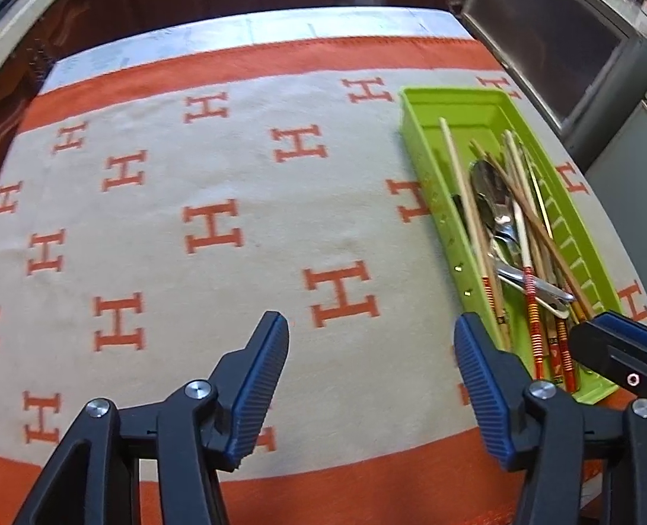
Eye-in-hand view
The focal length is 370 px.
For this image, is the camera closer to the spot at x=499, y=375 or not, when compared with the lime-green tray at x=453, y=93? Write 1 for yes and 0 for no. 1
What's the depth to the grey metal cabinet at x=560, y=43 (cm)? about 57.5 centimetres
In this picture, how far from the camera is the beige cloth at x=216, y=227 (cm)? about 28.6 centimetres
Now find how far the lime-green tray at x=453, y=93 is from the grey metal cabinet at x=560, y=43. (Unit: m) about 0.573 metres
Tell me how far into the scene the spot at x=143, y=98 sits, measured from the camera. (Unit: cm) about 35.5 centimetres
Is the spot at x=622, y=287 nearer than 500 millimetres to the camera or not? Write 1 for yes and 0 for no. 1
